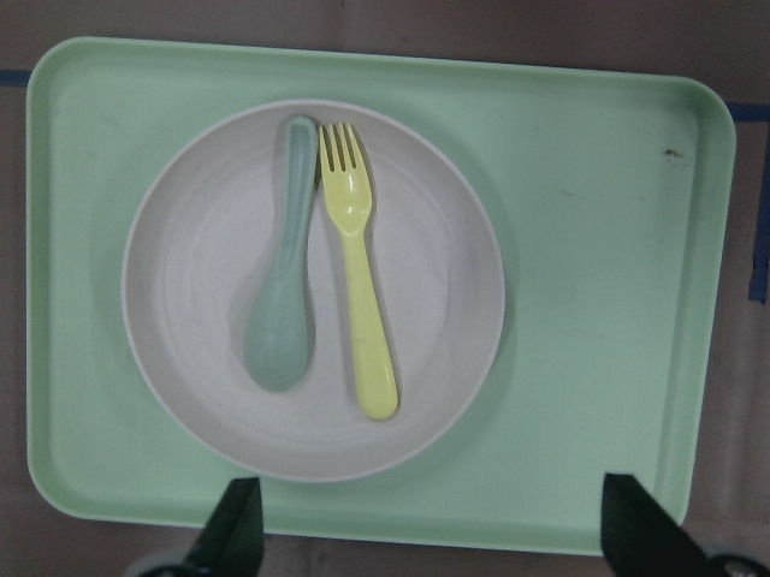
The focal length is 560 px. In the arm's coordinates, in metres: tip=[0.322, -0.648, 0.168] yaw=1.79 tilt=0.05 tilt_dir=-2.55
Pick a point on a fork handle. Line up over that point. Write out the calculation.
Fork handle: at (373, 367)
Where the gripper would land: (414, 376)
Gap right in the image ≈ -0.023 m
Gap up in the image ≈ 0.007 m
Image right, in the arm's axes = (cos(yaw), sin(yaw)) = (cos(1.79), sin(1.79)) = (-0.217, 0.976)
Image up, in the arm's axes = (-sin(yaw), cos(yaw)) = (-0.976, -0.217)
Move = gap right × image right + gap up × image up = -0.023 × (-0.217, 0.976) + 0.007 × (-0.976, -0.217) = (-0.002, -0.024) m
Goal = tip + move = (0.322, -0.648) + (-0.002, -0.024) = (0.320, -0.672) m
Length of the move = √((-0.002)² + (-0.024)²) = 0.024 m
Lined up before the move (within 0.02 m)? 0.024 ≥ 0.02, so no
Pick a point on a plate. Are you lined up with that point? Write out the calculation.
Plate: at (199, 249)
Where the gripper would land: (414, 376)
Gap right in the image ≈ -0.120 m
Gap up in the image ≈ 0.075 m
Image right, in the arm's axes = (cos(yaw), sin(yaw)) = (cos(1.79), sin(1.79)) = (-0.217, 0.976)
Image up, in the arm's axes = (-sin(yaw), cos(yaw)) = (-0.976, -0.217)
Move = gap right × image right + gap up × image up = -0.120 × (-0.217, 0.976) + 0.075 × (-0.976, -0.217) = (-0.047, -0.133) m
Goal = tip + move = (0.322, -0.648) + (-0.047, -0.133) = (0.275, -0.781) m
Length of the move = √((-0.047)² + (-0.133)²) = 0.141 m
Lined up (within 0.02 m)? 0.141 ≥ 0.02, so no
